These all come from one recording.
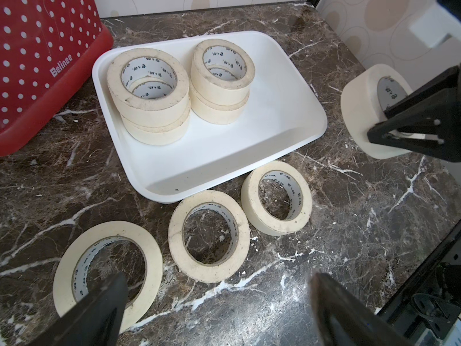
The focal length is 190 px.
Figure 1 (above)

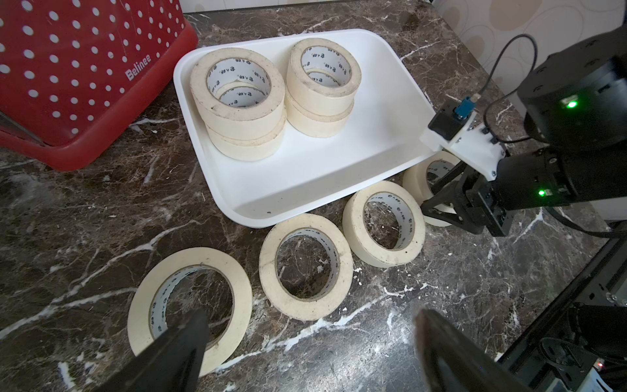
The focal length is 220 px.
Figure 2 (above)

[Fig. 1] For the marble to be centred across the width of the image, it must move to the right.
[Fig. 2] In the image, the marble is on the left.
